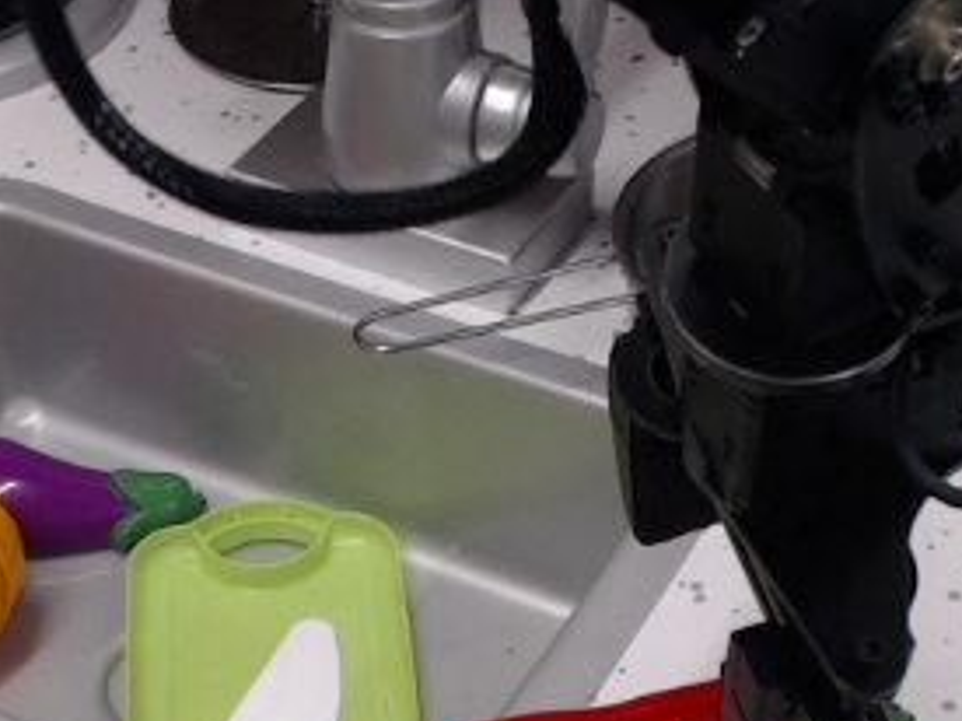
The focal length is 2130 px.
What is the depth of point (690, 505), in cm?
43.0
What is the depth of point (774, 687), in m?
0.36
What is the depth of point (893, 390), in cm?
33.7
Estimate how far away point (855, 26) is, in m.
0.25
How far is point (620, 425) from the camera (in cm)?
40.6
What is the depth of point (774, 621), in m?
0.37
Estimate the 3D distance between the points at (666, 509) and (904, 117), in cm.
16.8
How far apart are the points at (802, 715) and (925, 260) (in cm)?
9.9
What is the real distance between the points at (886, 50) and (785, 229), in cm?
4.2
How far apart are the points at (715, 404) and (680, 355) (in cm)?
2.9
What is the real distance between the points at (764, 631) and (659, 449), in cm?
5.6
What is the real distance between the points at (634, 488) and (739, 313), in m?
0.10
